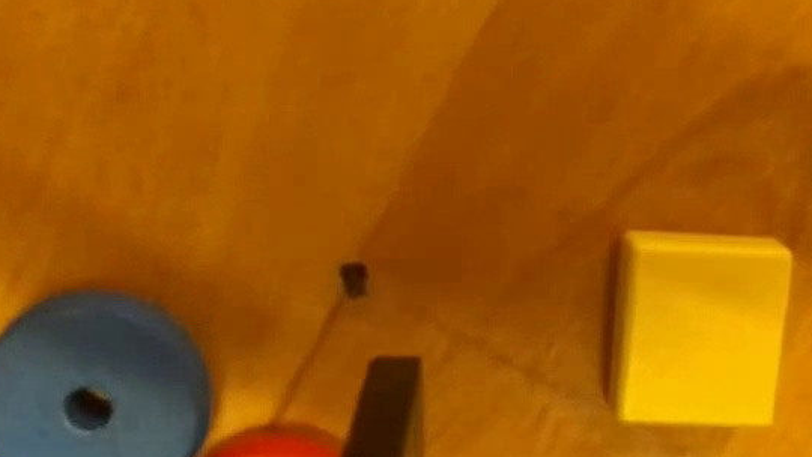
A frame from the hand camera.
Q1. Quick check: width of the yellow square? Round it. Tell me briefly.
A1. 0.03 metres wide.

